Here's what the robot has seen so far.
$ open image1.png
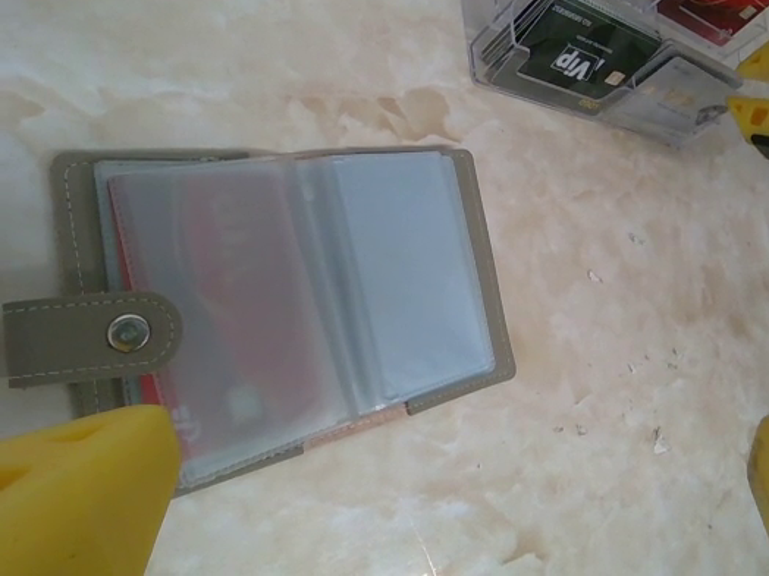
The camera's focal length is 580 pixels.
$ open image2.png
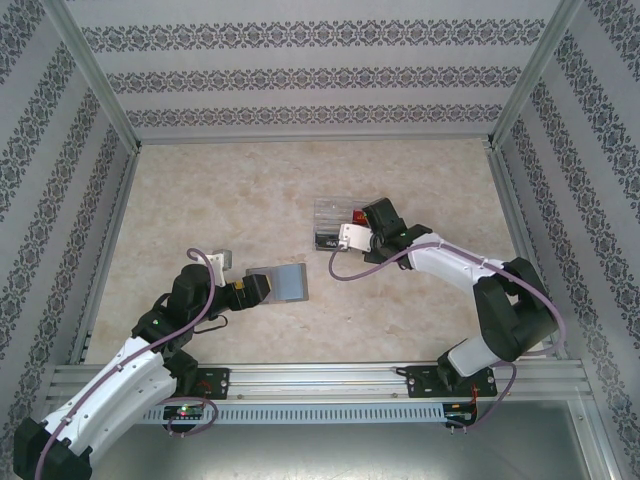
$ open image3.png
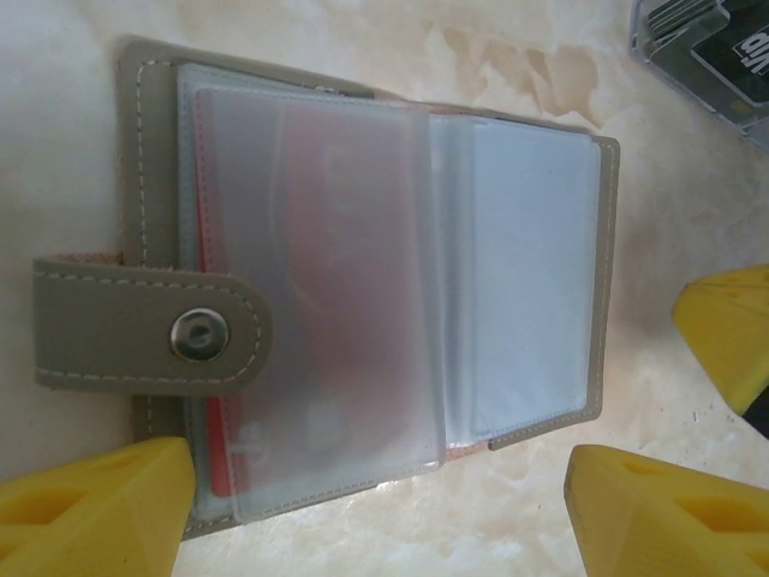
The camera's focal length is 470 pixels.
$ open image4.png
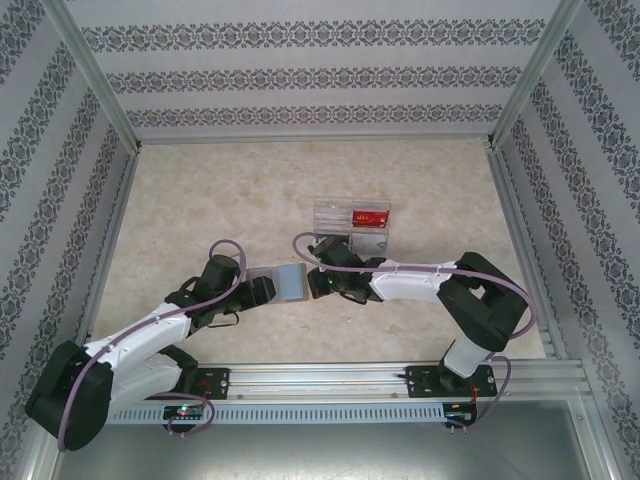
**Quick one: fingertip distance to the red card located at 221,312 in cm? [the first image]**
11.3

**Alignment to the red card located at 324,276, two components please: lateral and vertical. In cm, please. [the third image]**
left 1.3, up 2.6

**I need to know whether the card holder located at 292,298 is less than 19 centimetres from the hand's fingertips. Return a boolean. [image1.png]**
True

